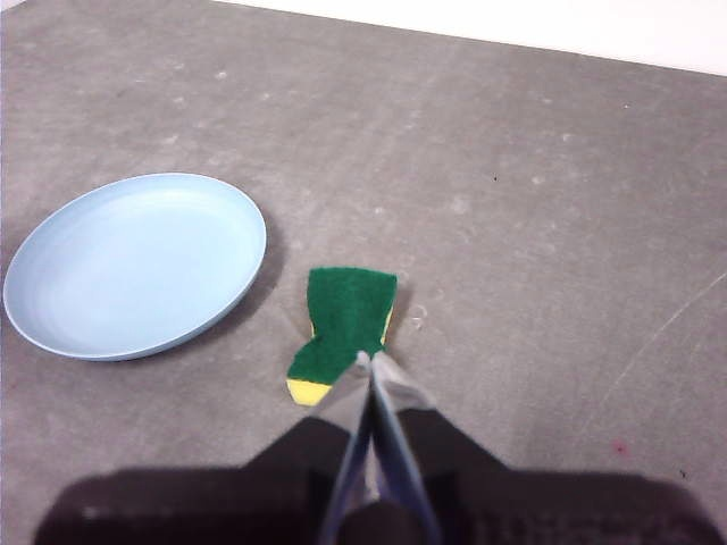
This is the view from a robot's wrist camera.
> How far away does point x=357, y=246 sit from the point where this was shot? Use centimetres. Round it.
44 cm
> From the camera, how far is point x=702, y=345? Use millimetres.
371 mm
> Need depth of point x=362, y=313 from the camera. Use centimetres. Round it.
36 cm
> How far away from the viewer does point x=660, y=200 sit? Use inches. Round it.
19 in
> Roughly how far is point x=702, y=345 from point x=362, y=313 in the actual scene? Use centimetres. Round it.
25 cm
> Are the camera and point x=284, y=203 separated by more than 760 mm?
No
